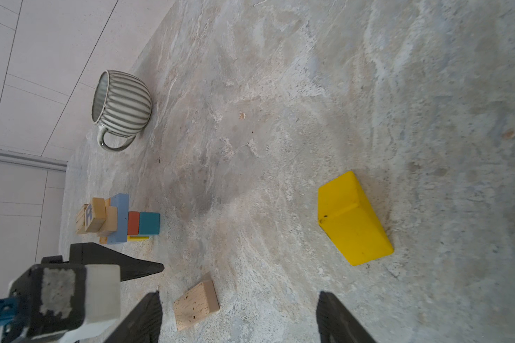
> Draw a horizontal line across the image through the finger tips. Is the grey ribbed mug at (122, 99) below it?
No.
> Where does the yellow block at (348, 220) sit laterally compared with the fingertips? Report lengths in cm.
I'd say 7.2 centimetres right.
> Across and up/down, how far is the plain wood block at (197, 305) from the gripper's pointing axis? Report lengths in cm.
You'd move 3.9 centimetres left and 13.8 centimetres down.
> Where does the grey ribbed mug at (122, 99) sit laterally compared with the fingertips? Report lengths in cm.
I'd say 17.8 centimetres left.
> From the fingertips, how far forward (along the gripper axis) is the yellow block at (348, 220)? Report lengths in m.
Around 0.057 metres to go.
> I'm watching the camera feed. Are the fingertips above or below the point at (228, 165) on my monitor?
In the photo, the fingertips are below the point at (228, 165).
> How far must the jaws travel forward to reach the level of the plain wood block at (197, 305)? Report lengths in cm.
Estimated 10.0 centimetres.
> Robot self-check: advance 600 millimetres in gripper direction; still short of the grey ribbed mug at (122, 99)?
no
